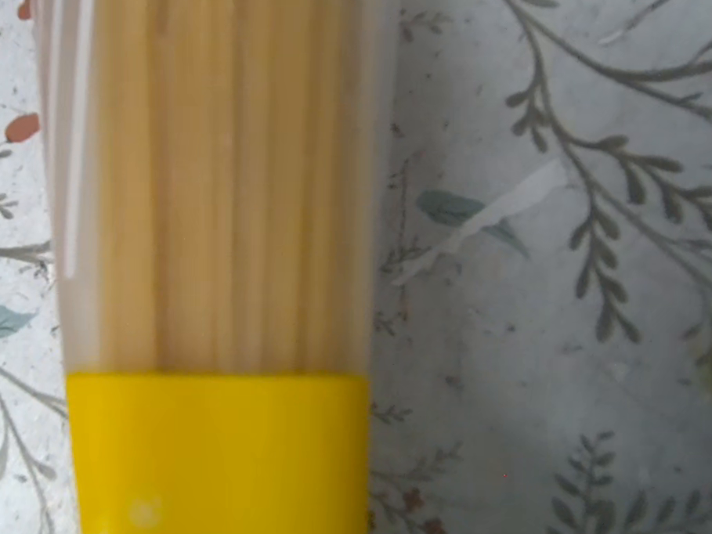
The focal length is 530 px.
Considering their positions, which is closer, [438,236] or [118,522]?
[118,522]

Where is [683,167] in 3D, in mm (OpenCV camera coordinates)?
(63, -19, 127)

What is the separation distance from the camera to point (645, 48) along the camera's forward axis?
0.130 metres

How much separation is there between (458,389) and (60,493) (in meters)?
0.089

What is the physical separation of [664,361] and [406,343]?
4.9 cm

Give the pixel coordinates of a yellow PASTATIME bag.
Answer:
(214, 132)

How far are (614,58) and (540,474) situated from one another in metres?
0.083

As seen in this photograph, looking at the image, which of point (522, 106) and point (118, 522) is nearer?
point (118, 522)

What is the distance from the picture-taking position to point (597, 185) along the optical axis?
0.411ft

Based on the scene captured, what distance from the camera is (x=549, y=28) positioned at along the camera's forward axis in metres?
0.129

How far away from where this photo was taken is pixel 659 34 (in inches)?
5.15

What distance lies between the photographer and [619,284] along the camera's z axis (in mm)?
123

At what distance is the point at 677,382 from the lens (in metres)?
0.122

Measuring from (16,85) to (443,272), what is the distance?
4.33 inches

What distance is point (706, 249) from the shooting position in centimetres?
12.6

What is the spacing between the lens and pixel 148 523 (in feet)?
0.199

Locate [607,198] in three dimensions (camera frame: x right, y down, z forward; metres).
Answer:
(0.049, -0.013, 0.125)
